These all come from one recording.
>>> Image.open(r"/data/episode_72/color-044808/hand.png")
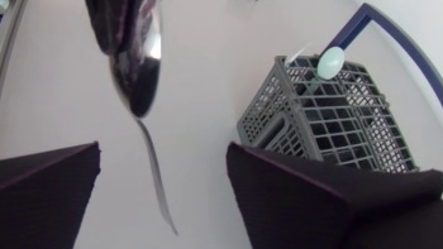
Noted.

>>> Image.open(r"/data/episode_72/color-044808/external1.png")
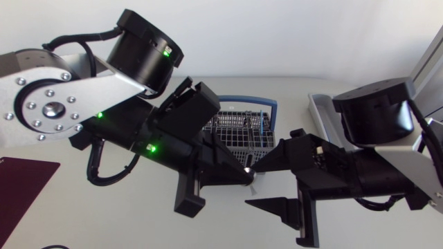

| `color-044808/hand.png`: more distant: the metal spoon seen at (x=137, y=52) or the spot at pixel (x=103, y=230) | spot at pixel (x=103, y=230) |
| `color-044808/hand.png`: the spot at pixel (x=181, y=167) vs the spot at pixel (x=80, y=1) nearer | spot at pixel (x=181, y=167) |
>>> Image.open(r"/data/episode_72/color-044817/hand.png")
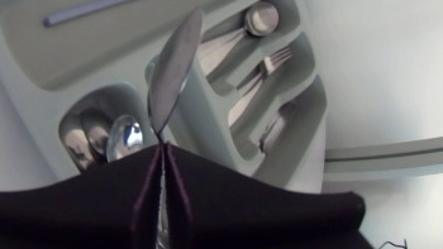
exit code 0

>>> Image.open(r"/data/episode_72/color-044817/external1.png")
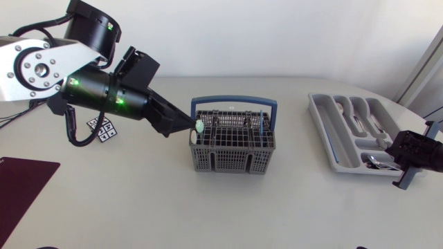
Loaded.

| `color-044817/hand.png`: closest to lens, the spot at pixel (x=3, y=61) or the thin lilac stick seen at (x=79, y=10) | spot at pixel (x=3, y=61) |
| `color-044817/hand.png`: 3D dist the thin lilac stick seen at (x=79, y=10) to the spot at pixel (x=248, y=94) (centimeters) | 21.1 |
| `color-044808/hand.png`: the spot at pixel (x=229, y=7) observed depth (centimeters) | 52.6 |
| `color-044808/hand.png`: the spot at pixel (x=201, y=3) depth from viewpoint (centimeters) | 50.7 |
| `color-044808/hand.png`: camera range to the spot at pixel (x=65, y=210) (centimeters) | 8.0 |
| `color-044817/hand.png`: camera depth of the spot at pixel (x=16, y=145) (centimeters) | 14.4 |
